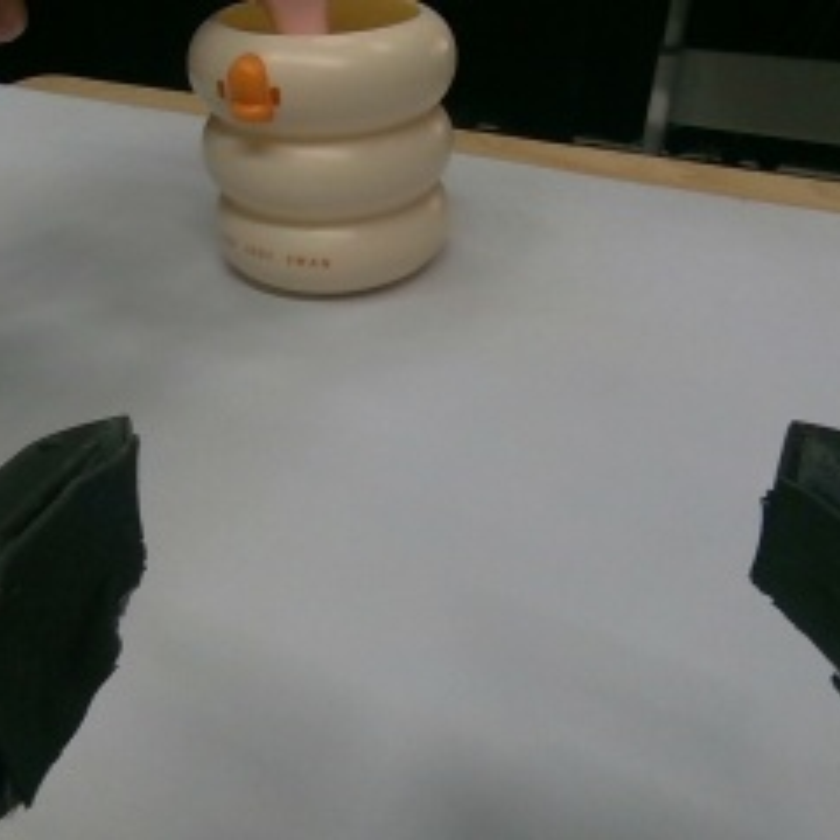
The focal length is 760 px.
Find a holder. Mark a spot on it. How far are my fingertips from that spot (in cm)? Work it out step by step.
Where the fingertips would meet: pixel (433, 463), depth ≈ 11.2 cm
Holder: pixel (334, 159), depth ≈ 27.6 cm
Ahead = object depth − fingertip depth = 27.6 − 11.2 = 16.4 cm
Right of the fingertips ≈ -2.3 cm
Down from the fingertips ≈ -10.1 cm
Straight-line distance = √(ahead² + right² + down²) = √(16.4² + (-2.3)² + (-10.1)²) = 19.4 cm
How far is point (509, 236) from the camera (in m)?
0.36
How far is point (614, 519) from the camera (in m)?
0.21
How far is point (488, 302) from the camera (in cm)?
30.9
